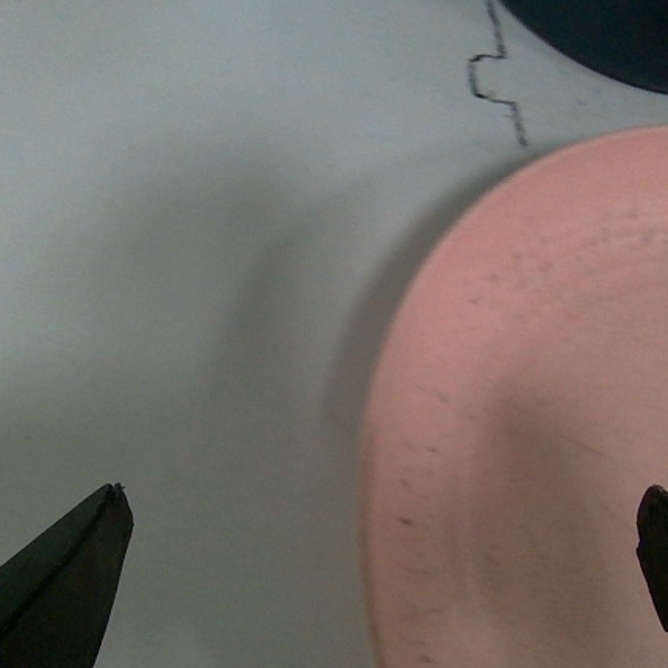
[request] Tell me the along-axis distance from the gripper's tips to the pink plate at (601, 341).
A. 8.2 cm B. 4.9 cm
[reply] A.
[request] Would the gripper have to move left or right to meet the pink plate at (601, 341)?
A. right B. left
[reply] A.
